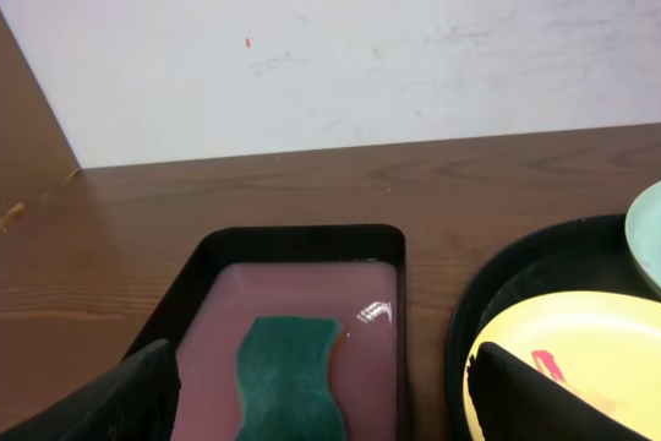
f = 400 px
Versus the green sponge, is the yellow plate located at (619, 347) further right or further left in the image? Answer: right
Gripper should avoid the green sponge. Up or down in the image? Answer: up
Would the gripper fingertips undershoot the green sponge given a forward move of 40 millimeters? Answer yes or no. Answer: Yes
